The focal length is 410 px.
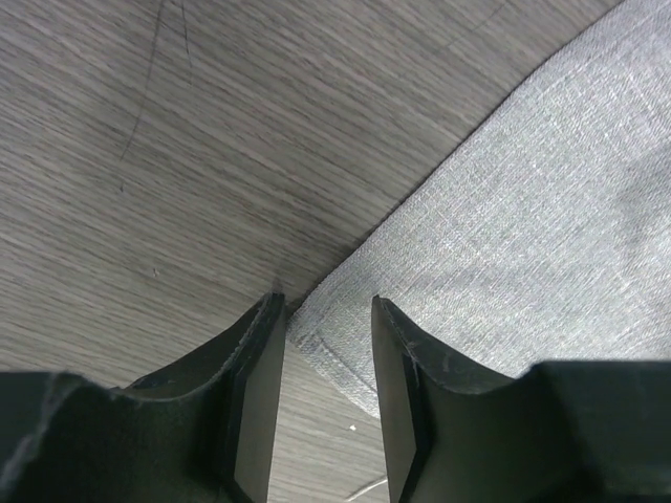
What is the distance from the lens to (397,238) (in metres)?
0.152

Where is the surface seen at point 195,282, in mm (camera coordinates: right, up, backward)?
(-50, -10, -145)

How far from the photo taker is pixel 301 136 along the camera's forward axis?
13.5cm

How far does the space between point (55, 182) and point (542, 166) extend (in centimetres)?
16.7

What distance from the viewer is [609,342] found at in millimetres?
186

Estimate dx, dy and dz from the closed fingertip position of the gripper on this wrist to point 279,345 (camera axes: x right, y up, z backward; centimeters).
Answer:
(-1.4, -1.0, 2.2)

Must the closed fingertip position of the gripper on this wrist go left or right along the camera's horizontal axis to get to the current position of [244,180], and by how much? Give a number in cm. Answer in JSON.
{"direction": "left", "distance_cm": 2.7}

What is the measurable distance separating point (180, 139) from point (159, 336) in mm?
71

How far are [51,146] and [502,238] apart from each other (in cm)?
15.7

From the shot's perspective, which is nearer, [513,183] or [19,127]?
[19,127]

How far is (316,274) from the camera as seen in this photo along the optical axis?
151mm

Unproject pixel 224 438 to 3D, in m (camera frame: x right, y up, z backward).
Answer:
(-0.018, -0.030, -0.066)

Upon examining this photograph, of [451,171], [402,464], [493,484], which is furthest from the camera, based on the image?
[451,171]

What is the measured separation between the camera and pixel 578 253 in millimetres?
168

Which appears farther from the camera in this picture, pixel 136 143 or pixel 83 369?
pixel 83 369

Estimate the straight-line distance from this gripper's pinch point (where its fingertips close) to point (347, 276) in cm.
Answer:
1.3

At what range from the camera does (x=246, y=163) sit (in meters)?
0.135

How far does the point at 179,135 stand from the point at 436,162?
8.6 cm

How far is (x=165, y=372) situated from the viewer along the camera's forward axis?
3.07 inches

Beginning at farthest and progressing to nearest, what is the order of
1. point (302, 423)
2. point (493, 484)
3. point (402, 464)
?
1. point (302, 423)
2. point (402, 464)
3. point (493, 484)

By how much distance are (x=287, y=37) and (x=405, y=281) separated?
0.305ft

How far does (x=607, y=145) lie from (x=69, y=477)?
0.183m

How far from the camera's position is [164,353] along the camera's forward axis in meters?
0.152

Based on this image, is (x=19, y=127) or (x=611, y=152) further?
(x=611, y=152)

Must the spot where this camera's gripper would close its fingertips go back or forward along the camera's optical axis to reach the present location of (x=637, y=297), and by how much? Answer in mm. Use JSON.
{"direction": "forward", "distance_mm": 31}

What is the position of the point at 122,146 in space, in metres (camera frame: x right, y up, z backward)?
(-0.066, 0.033, -0.127)

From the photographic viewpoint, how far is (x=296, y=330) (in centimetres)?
15.7
